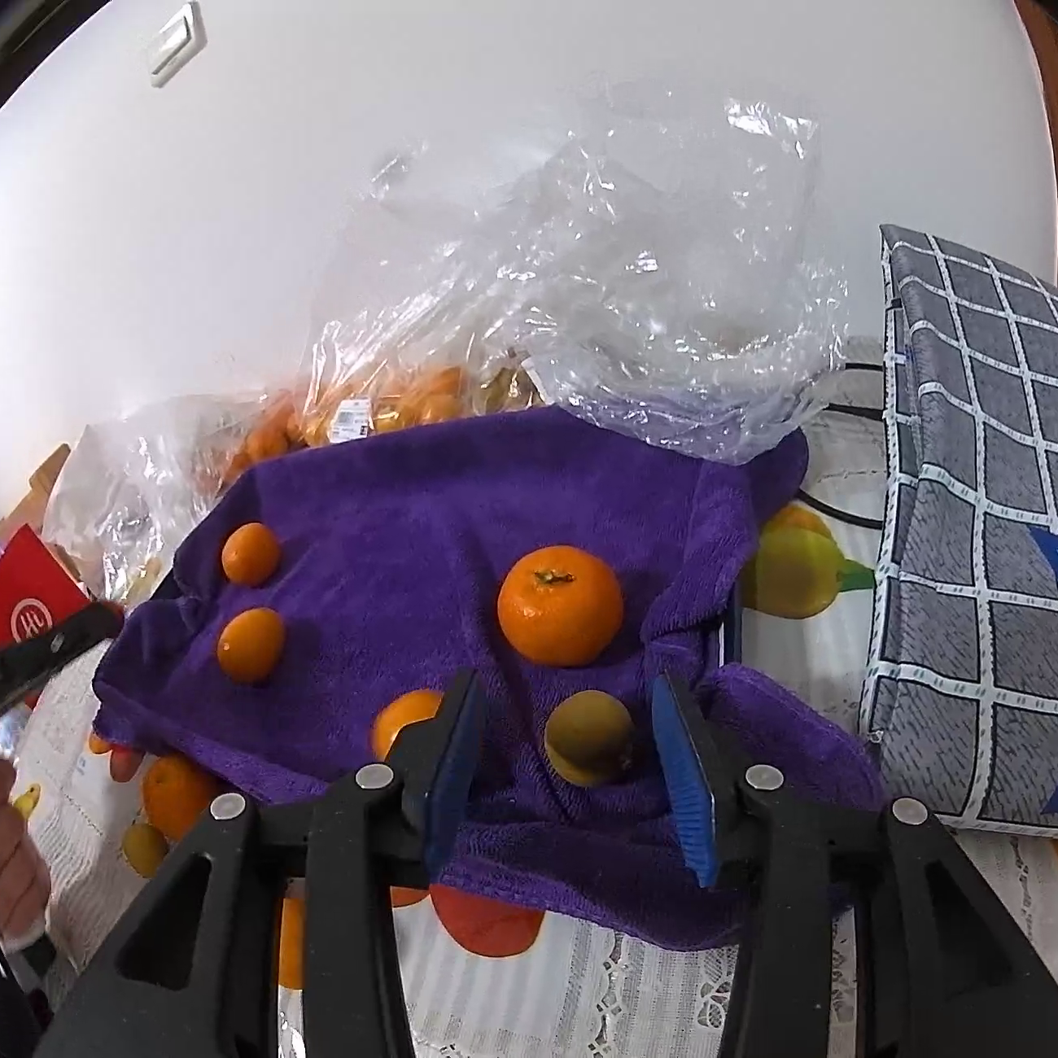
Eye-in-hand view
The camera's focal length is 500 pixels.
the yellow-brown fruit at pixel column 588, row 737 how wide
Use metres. 0.025
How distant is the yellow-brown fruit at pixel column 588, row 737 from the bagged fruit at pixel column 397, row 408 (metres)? 0.282
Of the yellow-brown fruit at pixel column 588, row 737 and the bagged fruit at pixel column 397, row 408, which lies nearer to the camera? yellow-brown fruit
